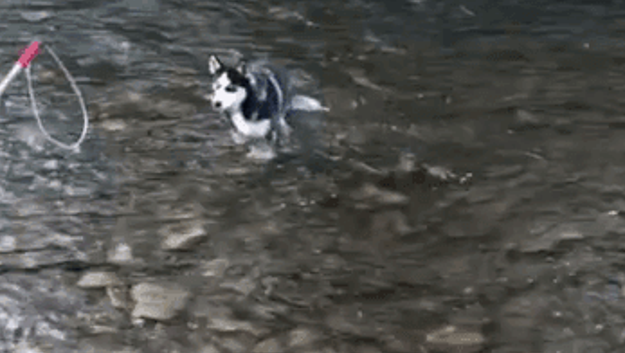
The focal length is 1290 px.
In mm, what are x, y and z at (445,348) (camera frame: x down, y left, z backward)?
(974, -753, -7331)

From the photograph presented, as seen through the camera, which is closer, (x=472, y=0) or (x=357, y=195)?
(x=357, y=195)

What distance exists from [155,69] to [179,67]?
0.24m

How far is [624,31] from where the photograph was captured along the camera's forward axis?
48.7 ft

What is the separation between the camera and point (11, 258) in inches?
326

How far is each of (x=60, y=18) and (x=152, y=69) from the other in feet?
7.72

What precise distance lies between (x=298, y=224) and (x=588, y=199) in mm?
2198

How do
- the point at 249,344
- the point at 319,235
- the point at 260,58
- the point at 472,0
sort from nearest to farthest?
the point at 249,344 → the point at 319,235 → the point at 260,58 → the point at 472,0

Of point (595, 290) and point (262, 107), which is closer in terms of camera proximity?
point (595, 290)

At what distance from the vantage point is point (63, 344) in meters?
7.14

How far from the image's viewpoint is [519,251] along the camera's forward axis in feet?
28.5

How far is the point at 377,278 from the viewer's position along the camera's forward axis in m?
8.27

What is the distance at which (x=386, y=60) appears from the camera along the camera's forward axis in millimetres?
13391

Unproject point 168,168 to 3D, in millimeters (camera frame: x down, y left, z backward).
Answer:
(-64, 1128, -10068)

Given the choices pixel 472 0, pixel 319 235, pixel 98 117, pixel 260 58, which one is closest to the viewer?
pixel 319 235

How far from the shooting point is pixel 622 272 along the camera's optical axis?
27.4ft

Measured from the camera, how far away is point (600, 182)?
9980 millimetres

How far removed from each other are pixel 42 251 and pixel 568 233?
11.8 ft

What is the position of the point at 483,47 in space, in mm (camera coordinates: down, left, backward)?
(-1369, -1817, -13958)

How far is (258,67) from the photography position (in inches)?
423

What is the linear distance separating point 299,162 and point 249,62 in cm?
215

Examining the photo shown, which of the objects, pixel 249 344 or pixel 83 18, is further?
pixel 83 18

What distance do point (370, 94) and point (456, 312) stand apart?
4.70m
